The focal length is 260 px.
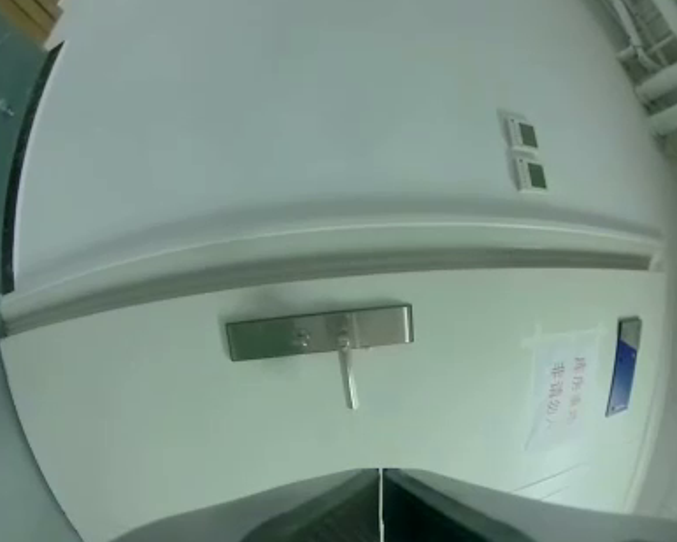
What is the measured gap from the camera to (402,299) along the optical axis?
0.50m

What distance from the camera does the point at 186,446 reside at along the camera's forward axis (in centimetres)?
44.6

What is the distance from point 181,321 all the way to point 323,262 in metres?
0.30

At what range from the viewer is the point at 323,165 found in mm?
575

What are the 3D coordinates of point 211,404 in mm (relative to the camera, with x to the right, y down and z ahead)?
(-261, 250, 463)

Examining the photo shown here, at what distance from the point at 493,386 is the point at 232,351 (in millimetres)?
556

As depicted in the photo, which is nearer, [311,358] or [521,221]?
[311,358]

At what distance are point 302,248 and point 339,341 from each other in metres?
0.20

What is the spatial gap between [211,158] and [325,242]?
0.32 m

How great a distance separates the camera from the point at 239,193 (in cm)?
55.9

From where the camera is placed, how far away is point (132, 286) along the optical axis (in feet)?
1.66

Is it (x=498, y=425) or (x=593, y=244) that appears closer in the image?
(x=498, y=425)

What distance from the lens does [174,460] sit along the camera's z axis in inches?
17.28

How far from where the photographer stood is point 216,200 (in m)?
0.56

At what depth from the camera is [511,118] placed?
2.053 ft

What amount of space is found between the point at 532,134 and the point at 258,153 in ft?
2.34

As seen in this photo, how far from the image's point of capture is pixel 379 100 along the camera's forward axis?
1.997 feet

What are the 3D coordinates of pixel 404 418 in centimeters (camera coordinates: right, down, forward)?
(13.1, 29.8, 47.0)

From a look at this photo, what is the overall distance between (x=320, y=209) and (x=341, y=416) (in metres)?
0.42

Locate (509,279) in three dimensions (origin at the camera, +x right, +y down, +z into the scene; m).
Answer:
(0.374, 0.005, 0.516)

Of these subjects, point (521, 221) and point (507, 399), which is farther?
point (521, 221)
